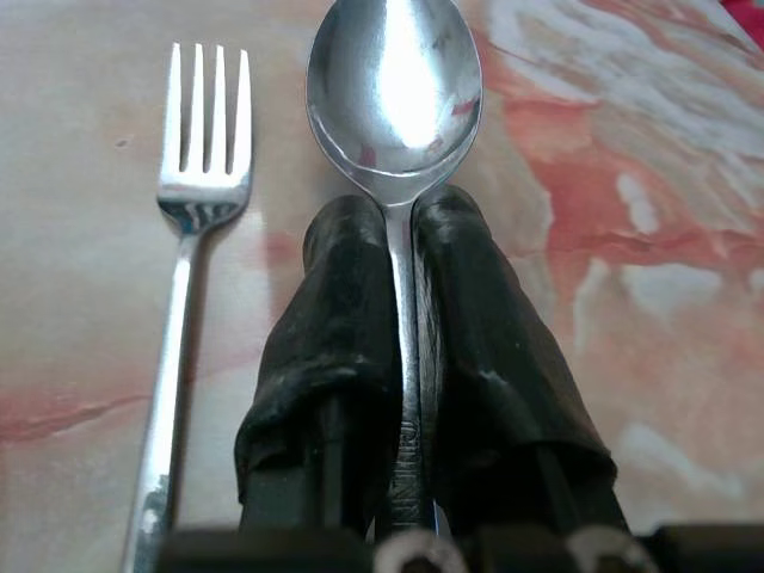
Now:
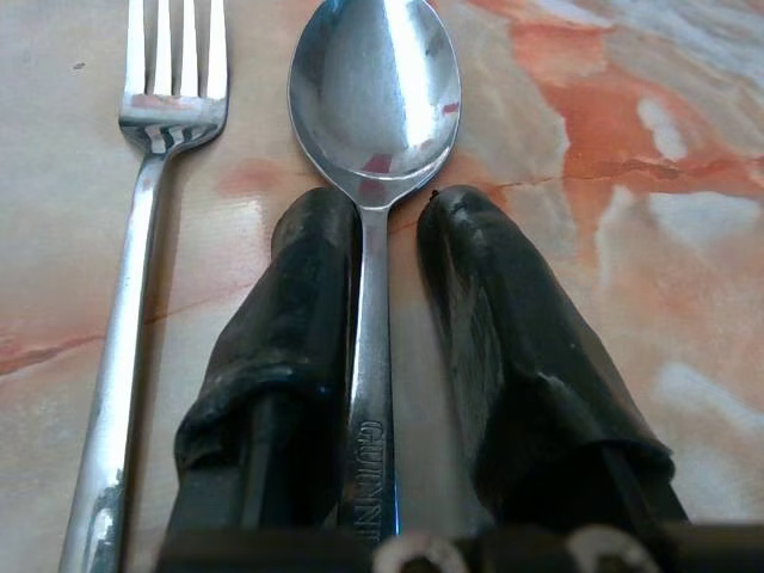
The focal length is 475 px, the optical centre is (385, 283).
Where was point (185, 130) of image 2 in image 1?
[215, 207]
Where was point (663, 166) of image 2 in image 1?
[636, 239]
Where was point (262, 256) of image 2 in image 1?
hidden
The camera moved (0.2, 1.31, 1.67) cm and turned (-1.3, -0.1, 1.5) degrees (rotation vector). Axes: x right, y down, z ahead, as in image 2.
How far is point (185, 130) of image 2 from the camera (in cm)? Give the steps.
Same point in image 1: (215, 207)
Lens distortion: small
Corrected for the turn = (215, 207) rotated by (1.3, 0.1, -1.5) degrees = (213, 200)
Disparity in y = 200 − 130 = 70 px
Pixels from centre = 200 − 283 = -83 px
Depth = (focal length × move down − pixels from centre × move ahead) / disparity = (475 × 1.31 − (-83) × 1.67) / 70 = (622.25 − (-138.61)) / 70 = 760.86 / 70 = 10.9 cm
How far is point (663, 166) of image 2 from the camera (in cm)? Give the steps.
Same point in image 1: (636, 239)
Lens distortion: small
Corrected for the turn = (636, 239) rotated by (1.3, 0.1, -1.5) degrees = (636, 221)
Disparity in y = 221 − 166 = 55 px
Pixels from centre = 221 − 283 = -62 px
Depth = (focal length × move down − pixels from centre × move ahead) / disparity = (475 × 1.31 − (-62) × 1.67) / 55 = (622.25 − (-103.54)) / 55 = 725.79 / 55 = 13.2 cm
